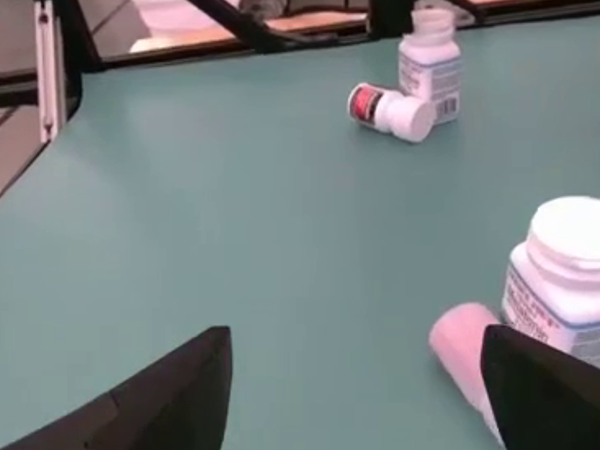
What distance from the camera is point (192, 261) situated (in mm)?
357

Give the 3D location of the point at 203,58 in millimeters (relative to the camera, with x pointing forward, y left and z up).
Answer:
(641, 115, 197)

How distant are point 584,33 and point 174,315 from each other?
1.629 feet

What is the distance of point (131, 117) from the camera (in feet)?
1.796

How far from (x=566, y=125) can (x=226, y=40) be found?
0.391 m

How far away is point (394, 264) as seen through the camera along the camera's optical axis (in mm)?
325

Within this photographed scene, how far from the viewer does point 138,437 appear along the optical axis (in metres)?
0.061

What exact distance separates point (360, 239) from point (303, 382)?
114 millimetres

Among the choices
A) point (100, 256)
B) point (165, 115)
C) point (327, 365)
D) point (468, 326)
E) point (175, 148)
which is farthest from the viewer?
point (165, 115)

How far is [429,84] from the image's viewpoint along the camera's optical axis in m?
0.426

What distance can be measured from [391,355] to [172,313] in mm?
135

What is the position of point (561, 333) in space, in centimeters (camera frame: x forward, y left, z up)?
(20.8, -10.5, -4.3)

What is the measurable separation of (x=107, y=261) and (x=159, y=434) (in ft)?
1.067

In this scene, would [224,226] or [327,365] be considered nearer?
[327,365]

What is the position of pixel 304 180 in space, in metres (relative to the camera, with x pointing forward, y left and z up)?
(0.411, -0.004, 0.033)

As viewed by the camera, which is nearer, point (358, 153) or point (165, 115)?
point (358, 153)

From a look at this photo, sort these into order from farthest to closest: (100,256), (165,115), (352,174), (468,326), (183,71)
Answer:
(183,71)
(165,115)
(352,174)
(100,256)
(468,326)

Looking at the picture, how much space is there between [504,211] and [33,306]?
31.4 cm

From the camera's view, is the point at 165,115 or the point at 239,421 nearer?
the point at 239,421

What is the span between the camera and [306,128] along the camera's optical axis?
47.5 centimetres

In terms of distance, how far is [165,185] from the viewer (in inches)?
17.08

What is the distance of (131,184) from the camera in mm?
444

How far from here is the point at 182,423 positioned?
0.244 ft
